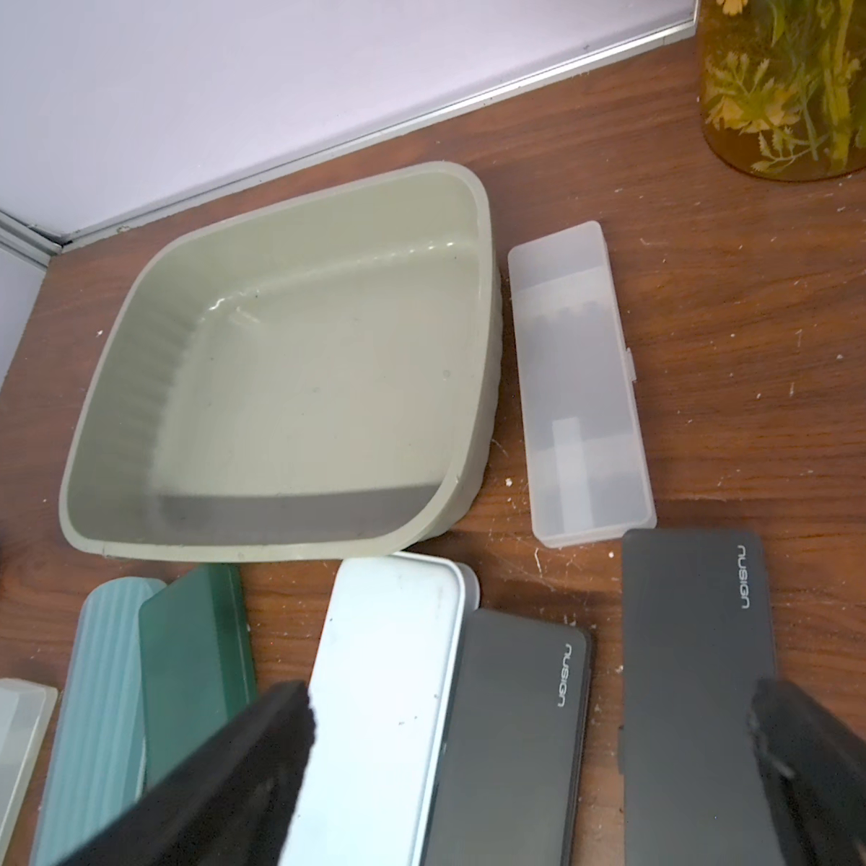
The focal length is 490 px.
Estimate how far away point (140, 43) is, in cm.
44.1
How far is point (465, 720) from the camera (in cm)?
25.4
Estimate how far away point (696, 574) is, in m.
0.24
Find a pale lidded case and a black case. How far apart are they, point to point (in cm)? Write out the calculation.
Pale lidded case: at (388, 690), depth ~ 26.9 cm
Black case: at (516, 743), depth ~ 24.3 cm
Difference across the image ~ 7.1 cm
Depth difference = 26.9 - 24.3 = 2.6 cm
Straight-line distance = sqrt(difference across the image**2 + depth difference**2) = sqrt(7.1**2 + 2.6**2) = 7.6 cm
